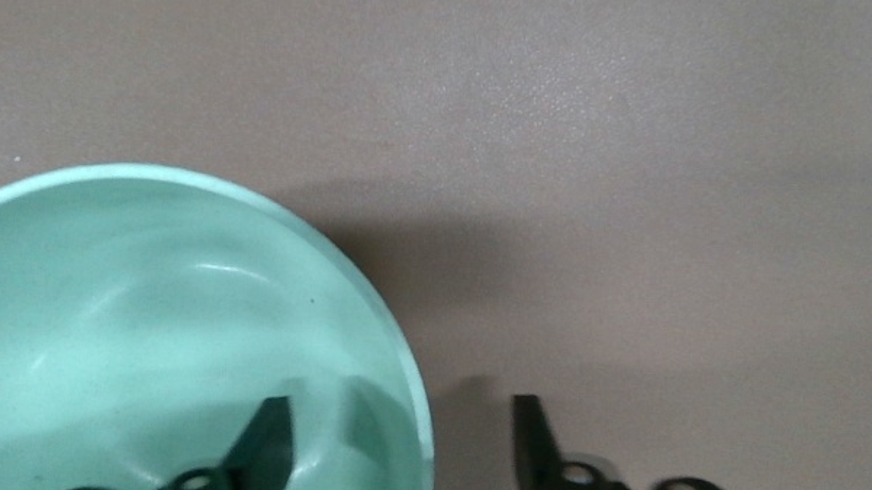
The green bowl located at (x=150, y=300): offset from the fingertips, in the hand frame (cm)? Roughly is fine. Don't use digits.
left by eight centimetres, then up by three centimetres, then forward by two centimetres
